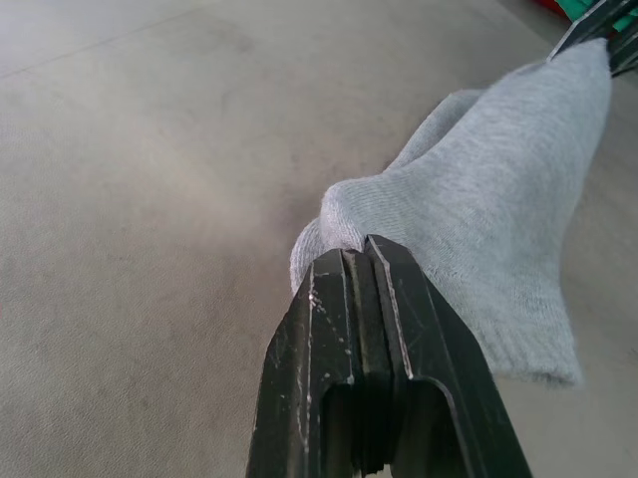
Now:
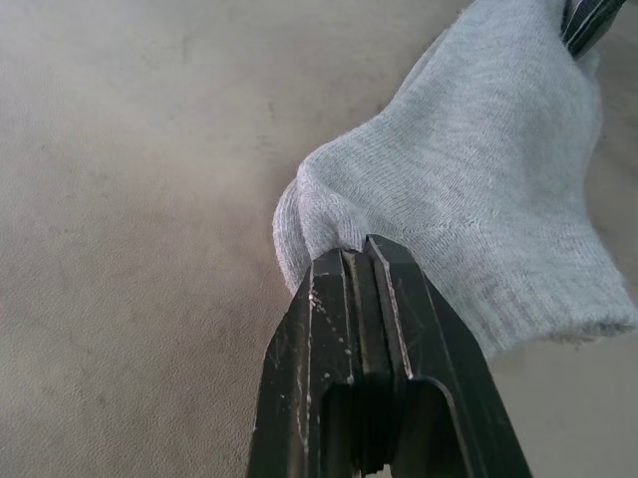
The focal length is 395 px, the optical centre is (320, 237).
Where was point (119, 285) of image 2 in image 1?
[161, 307]
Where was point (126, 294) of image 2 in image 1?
[167, 315]
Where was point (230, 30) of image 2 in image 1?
[263, 88]
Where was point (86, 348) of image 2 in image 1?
[133, 358]
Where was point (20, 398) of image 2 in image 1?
[80, 396]
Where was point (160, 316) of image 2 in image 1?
[195, 335]
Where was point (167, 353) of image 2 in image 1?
[199, 367]
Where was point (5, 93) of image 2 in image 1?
[75, 137]
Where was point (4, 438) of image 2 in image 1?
[67, 427]
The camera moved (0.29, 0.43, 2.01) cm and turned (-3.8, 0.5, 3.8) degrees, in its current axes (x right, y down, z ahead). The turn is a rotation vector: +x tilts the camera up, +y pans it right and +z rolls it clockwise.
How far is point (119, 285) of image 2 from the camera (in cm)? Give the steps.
Match in image 1: (161, 307)
Lens distortion: small
With the camera's turn undone = (161, 307) rotated by (3.8, -0.5, -3.8) degrees = (163, 291)
Disparity in x = 163 - 119 = 44 px
Pixels from centre = 163 - 320 = -157 px
Depth = (focal length * move right - pixels from centre * move ahead) / disparity = (395 * 0.29 - (-157) * 2.01) / 44 = (114.55 - (-315.57)) / 44 = 430.12 / 44 = 9.8 cm
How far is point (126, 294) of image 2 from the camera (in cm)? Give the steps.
Match in image 1: (167, 315)
Lens distortion: small
With the camera's turn undone = (167, 315) rotated by (3.8, -0.5, -3.8) degrees = (169, 298)
Disparity in x = 169 - 126 = 43 px
Pixels from centre = 169 - 320 = -151 px
Depth = (focal length * move right - pixels from centre * move ahead) / disparity = (395 * 0.29 - (-151) * 2.01) / 43 = (114.55 - (-303.51)) / 43 = 418.06 / 43 = 9.7 cm
